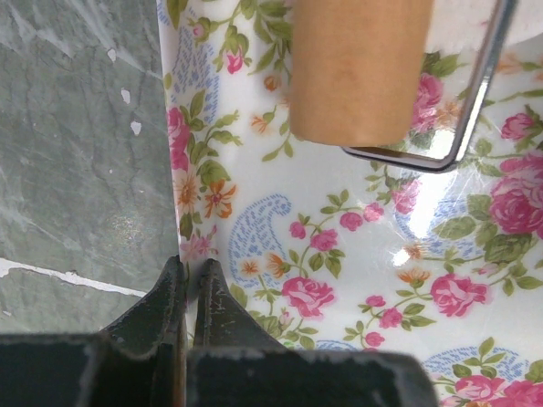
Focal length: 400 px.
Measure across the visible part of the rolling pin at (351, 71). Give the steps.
Actual size: about 2.9 cm
Endpoints: (292, 69), (419, 74)
Apparent size = sqrt((419 - 292)^2 + (74 - 69)^2) = 127 px
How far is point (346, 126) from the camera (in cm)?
9.2
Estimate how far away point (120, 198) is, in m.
0.15
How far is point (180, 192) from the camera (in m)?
0.13
